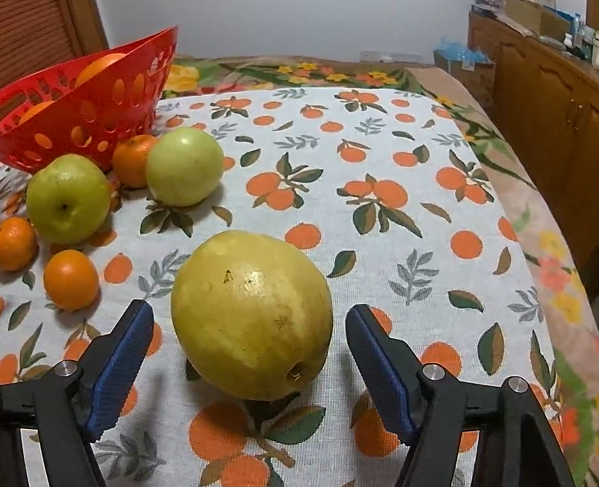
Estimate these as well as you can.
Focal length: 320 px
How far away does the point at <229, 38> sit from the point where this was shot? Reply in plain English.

I'd estimate 178.2 cm.

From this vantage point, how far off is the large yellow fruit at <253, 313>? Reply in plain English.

It's 9.1 cm away.

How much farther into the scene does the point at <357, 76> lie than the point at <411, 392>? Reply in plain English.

My estimate is 100.7 cm.

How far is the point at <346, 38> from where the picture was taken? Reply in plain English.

It's 175.8 cm away.

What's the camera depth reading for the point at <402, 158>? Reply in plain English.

Around 23.5 cm.

